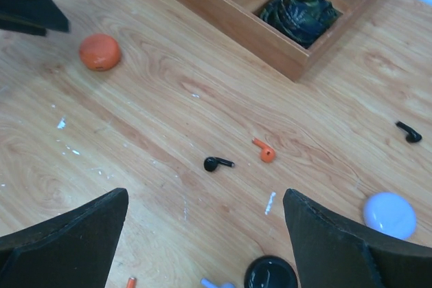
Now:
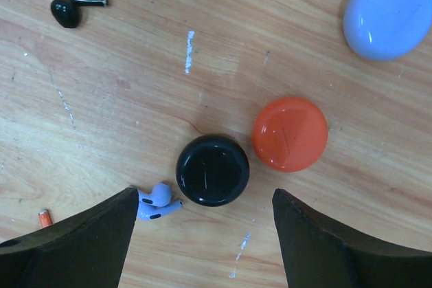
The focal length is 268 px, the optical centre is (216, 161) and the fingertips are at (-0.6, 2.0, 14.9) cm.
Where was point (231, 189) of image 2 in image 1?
out of view
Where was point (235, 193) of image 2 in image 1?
out of view
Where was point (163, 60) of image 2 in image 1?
[253, 203]
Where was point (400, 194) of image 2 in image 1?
out of view
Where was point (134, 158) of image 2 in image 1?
[215, 258]
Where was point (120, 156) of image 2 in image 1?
[205, 254]
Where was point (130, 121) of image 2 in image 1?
[221, 232]
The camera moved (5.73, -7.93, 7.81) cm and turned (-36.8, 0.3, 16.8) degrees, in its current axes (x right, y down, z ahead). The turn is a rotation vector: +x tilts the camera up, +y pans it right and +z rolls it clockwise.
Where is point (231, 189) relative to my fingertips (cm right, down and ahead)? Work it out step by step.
In image 1: out of view, so can't triangulate
Estimated depth ~ 17.6 cm
Right of the camera = (x - centre x) * depth / focal length = (231 - 216) * 17.6 / 268 = 1.0 cm
Down from the camera = (y - centre y) * depth / focal length = (189 - 161) * 17.6 / 268 = 1.8 cm
From the fingertips = (right, down, depth) - fingertips = (1.0, 1.8, 17.6) - (-0.6, 2.0, 14.9) = (1.6, -0.2, 2.7) cm
If I closed now, would that point be between the fingertips? no
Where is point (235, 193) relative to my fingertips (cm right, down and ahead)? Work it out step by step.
In image 1: out of view, so can't triangulate
Estimated depth ~ 17.7 cm
Right of the camera = (x - centre x) * depth / focal length = (235 - 216) * 17.7 / 268 = 1.3 cm
Down from the camera = (y - centre y) * depth / focal length = (193 - 161) * 17.7 / 268 = 2.1 cm
From the fingertips = (right, down, depth) - fingertips = (1.3, 2.1, 17.7) - (-0.6, 2.0, 14.9) = (1.9, 0.1, 2.8) cm
If I closed now, would that point be between the fingertips? no
